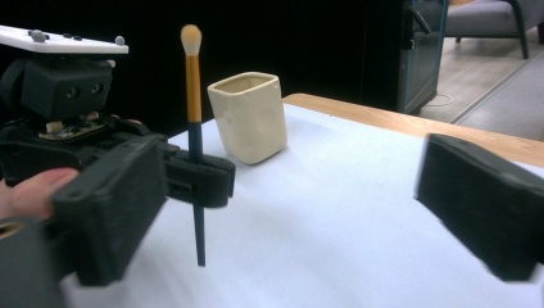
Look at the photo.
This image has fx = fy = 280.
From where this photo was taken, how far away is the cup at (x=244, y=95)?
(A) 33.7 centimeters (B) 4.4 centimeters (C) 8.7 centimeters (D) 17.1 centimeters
(A) 33.7 centimeters
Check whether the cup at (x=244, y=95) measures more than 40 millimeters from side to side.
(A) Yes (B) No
(A) Yes
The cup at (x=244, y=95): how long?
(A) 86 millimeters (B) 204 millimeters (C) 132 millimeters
(C) 132 millimeters
